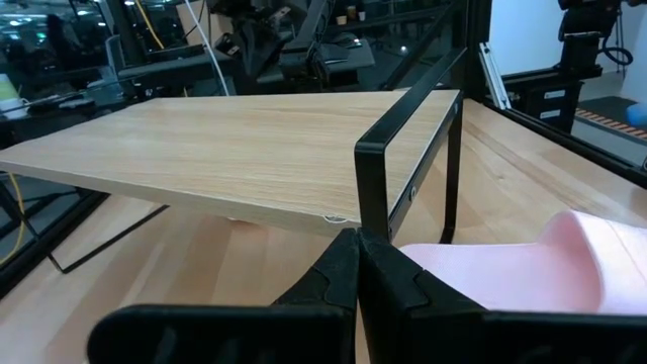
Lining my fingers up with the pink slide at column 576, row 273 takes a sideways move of 7 inches right.
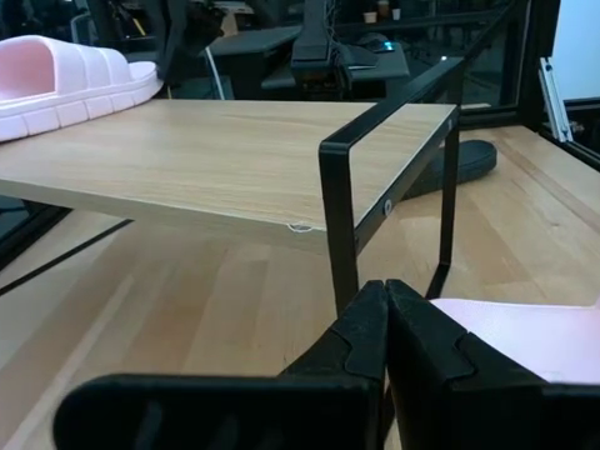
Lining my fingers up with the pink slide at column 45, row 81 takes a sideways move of 11 inches left.
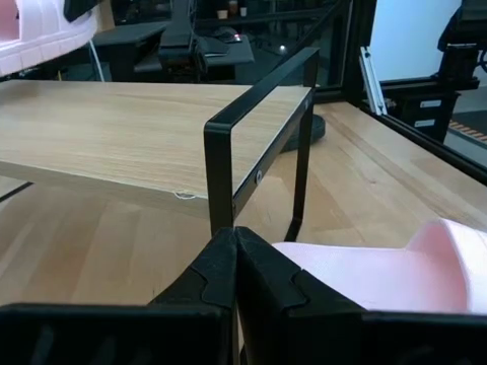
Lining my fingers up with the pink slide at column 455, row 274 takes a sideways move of 6 inches right.
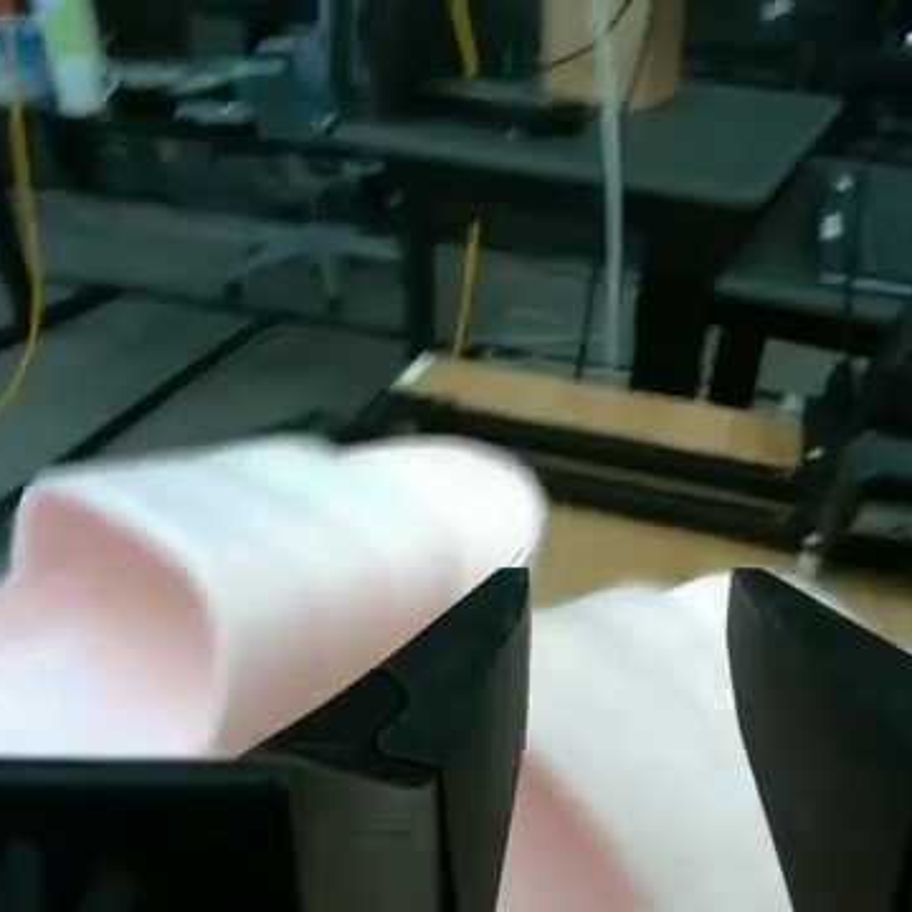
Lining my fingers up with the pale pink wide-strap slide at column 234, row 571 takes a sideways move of 3 inches left.
